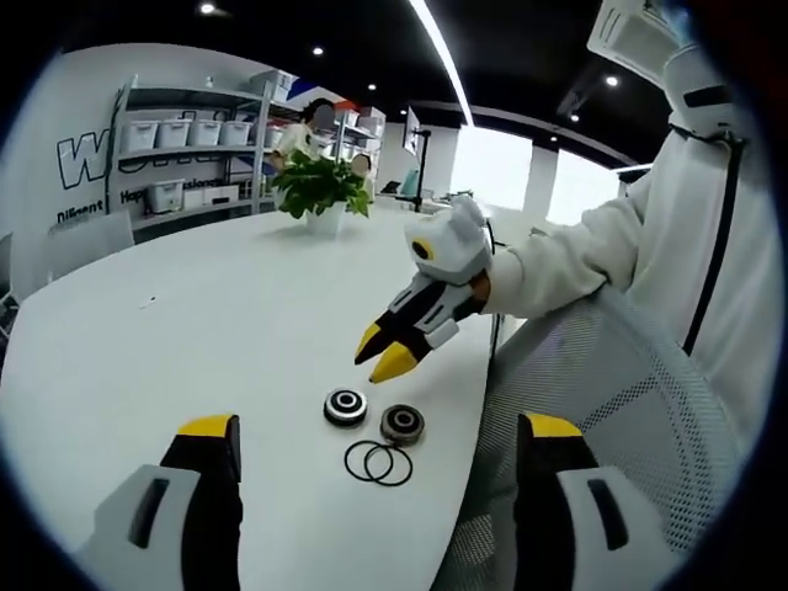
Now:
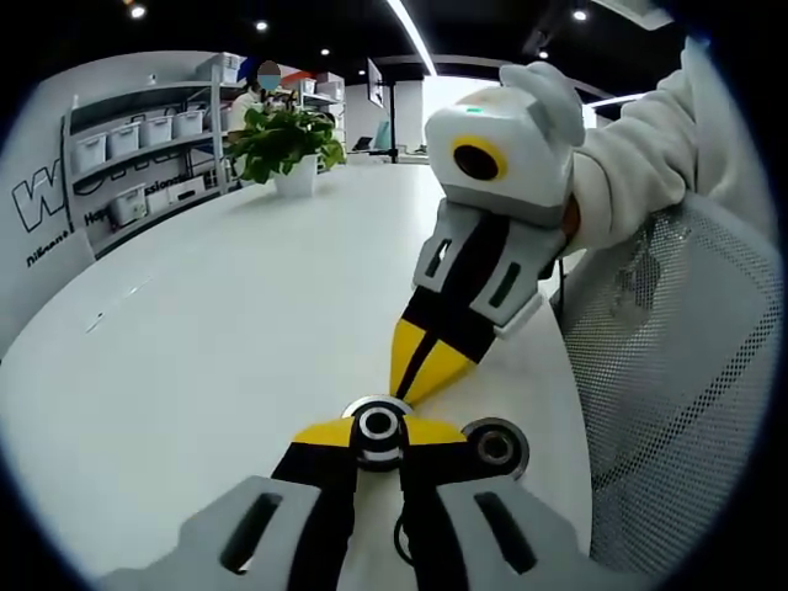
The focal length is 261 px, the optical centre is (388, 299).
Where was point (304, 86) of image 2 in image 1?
[347, 118]
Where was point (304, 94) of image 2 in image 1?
[346, 125]
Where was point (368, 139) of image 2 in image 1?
[397, 184]
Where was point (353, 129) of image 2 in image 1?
[385, 170]
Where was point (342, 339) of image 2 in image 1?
[339, 352]
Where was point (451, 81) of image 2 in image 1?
[486, 134]
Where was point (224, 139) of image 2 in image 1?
[265, 155]
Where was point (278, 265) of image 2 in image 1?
[304, 296]
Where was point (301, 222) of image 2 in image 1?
[324, 262]
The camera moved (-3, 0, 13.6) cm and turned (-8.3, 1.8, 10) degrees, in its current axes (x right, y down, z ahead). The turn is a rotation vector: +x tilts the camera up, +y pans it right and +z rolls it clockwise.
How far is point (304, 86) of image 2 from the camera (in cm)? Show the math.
Match in image 1: (347, 118)
Lens distortion: too large to triangulate
Depth by eye ~ 254.1 cm
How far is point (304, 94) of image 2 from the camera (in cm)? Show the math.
Match in image 1: (346, 125)
Lens distortion: too large to triangulate
Depth by eye ~ 260.7 cm
